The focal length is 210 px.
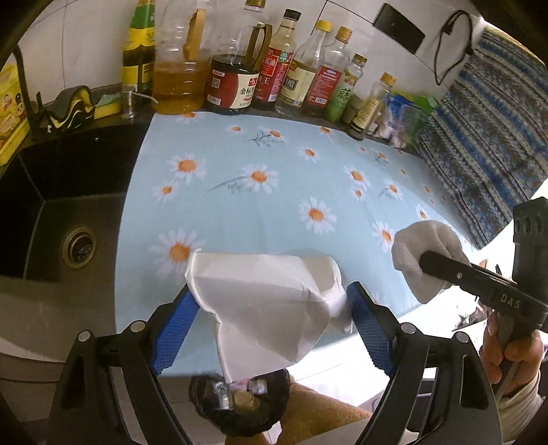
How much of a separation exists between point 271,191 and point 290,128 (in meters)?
0.199

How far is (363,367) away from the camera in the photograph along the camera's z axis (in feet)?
3.300

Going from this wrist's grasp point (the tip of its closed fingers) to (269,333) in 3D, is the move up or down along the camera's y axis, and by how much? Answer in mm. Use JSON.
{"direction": "down", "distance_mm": 23}

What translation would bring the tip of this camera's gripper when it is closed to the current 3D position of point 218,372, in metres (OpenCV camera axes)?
(-0.052, 0.098, 0.027)

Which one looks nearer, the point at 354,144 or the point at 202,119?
the point at 202,119

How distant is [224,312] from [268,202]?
0.196 metres

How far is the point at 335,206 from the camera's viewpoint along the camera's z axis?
0.317m

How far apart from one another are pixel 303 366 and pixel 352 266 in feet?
3.147

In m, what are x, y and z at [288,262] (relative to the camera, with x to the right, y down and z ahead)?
(0.007, 0.018, 0.111)

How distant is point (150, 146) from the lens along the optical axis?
273 mm

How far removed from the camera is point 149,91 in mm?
305

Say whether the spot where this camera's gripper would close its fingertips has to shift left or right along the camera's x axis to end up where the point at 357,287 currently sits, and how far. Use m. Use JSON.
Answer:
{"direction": "right", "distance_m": 0.044}

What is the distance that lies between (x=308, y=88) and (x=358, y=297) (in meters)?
0.438

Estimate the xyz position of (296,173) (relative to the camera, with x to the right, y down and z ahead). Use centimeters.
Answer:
(3.4, -8.9, 33.1)

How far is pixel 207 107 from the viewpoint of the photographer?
36.7 cm

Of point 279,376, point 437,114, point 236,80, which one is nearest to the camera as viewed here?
point 236,80

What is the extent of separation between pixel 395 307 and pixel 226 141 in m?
0.369

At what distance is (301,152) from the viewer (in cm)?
36.9

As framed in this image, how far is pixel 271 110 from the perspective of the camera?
1.430ft

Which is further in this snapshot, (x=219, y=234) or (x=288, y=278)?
(x=219, y=234)

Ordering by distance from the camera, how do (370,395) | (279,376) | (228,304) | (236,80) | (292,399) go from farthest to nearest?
(370,395) → (279,376) → (292,399) → (236,80) → (228,304)

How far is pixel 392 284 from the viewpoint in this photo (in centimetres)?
26.8

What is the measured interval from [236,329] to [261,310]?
2.0cm

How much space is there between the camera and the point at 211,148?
0.308 meters

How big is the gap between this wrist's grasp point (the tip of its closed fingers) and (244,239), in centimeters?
11.8

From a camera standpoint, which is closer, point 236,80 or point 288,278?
point 288,278

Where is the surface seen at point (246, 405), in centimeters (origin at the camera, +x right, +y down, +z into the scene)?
(-7.6, 46.4, 40.8)
